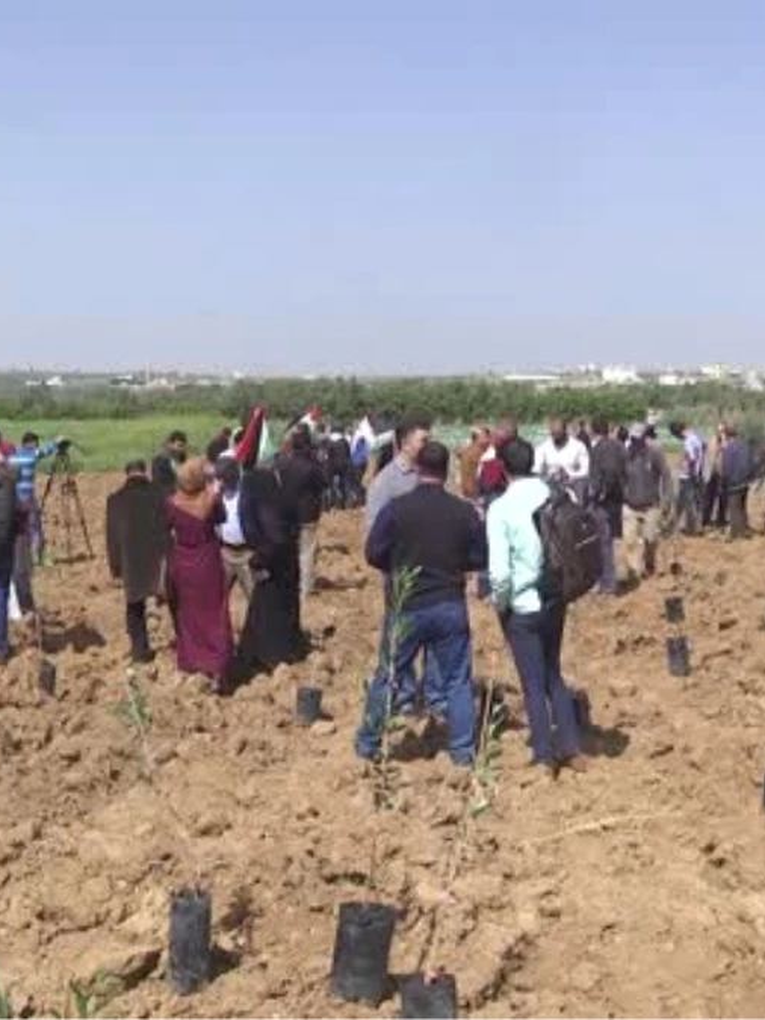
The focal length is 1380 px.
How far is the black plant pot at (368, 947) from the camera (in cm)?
467.2
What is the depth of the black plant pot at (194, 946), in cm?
479.3
